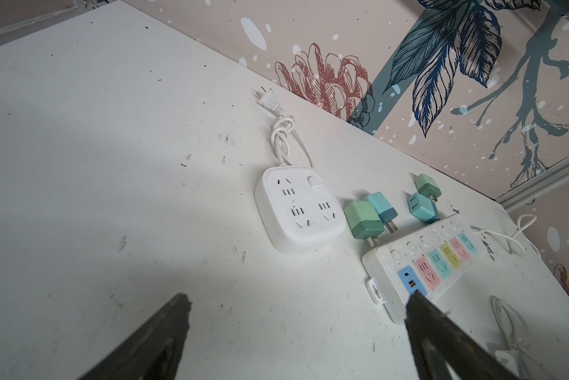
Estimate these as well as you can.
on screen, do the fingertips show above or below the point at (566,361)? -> In the image, the fingertips are above the point at (566,361).
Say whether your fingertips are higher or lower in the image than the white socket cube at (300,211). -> In the image, the fingertips appear lower than the white socket cube at (300,211).
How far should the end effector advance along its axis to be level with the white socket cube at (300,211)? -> It's 0.145 m.
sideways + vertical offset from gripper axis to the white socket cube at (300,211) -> You'd move 0.007 m right and 0.059 m down.
